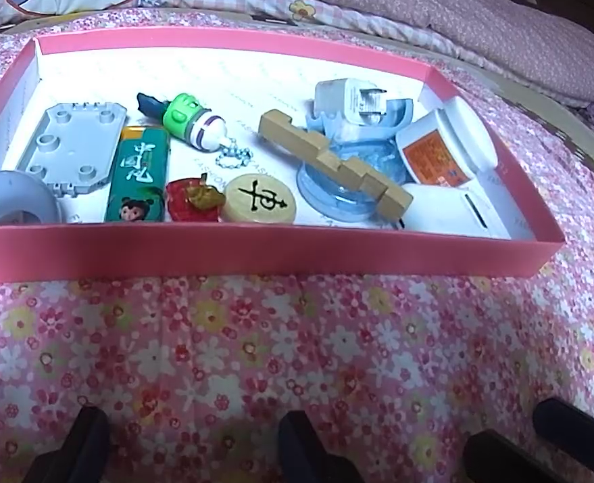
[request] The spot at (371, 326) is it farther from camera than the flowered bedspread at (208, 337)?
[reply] Yes.
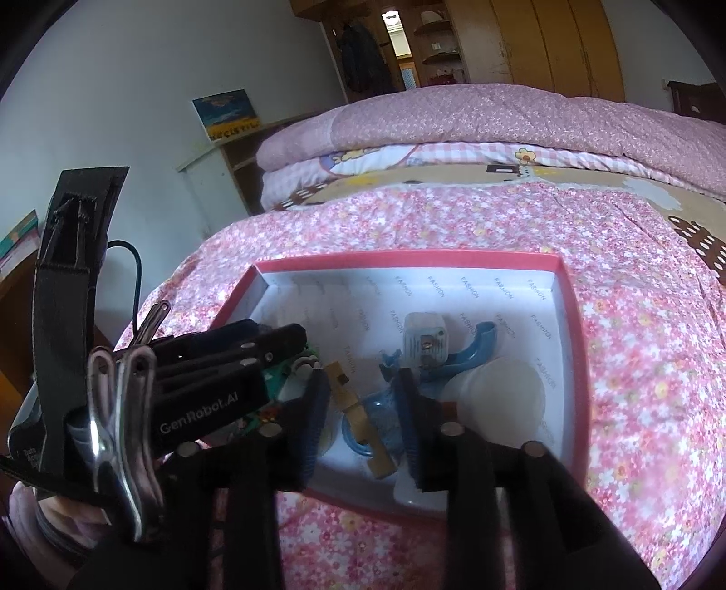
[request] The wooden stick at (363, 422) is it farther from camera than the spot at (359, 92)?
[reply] No.
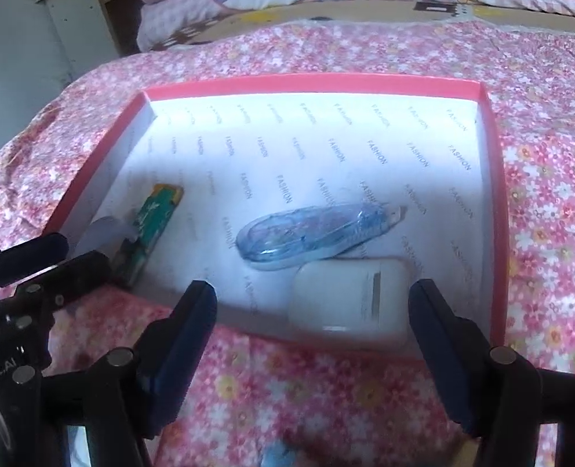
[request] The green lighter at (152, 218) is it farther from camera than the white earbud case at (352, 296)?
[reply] Yes.
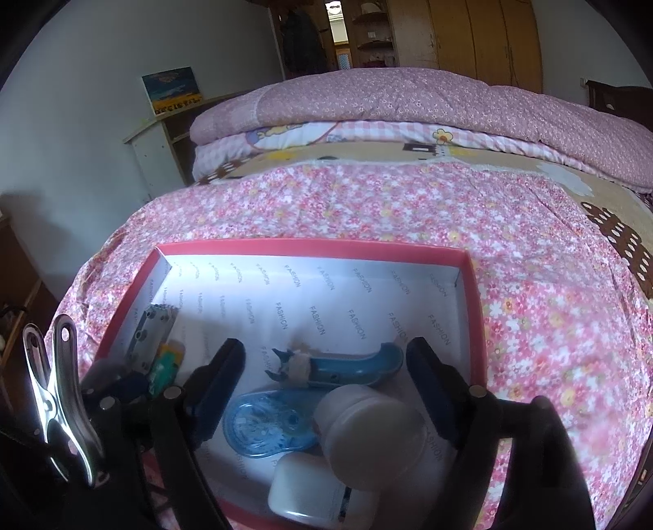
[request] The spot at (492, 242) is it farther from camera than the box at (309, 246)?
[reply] Yes.
